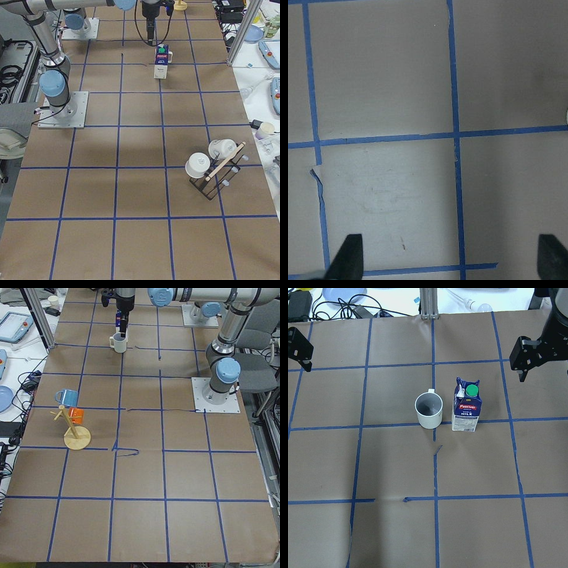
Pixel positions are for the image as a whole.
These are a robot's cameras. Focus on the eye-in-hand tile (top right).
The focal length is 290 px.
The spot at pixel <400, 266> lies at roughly 0.515 m from the camera.
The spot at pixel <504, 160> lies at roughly 0.500 m from the camera.
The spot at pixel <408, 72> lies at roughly 0.484 m from the camera.
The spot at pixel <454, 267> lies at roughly 0.516 m from the camera.
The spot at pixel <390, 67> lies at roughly 0.482 m from the camera.
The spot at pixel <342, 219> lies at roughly 0.506 m from the camera.
